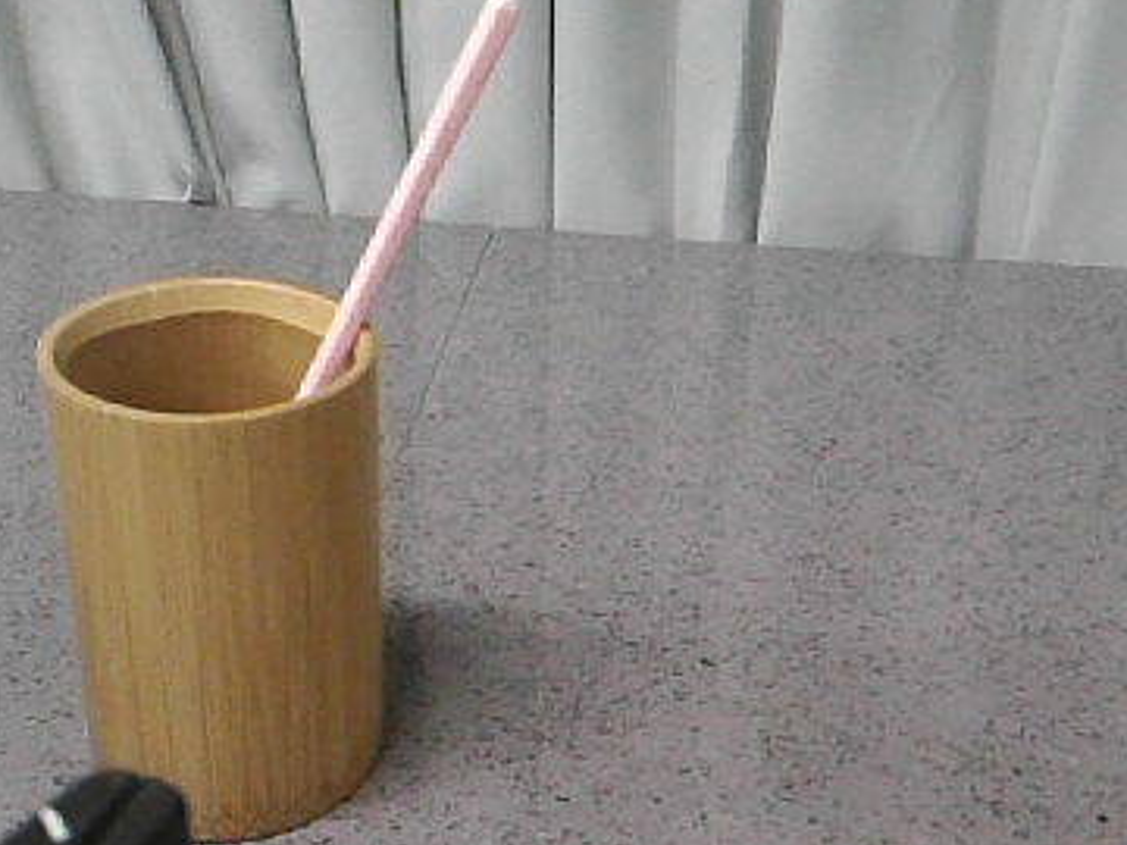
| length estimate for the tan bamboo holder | 15.1 cm |
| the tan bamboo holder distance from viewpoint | 36.6 cm |
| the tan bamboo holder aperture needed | 7.6 cm |
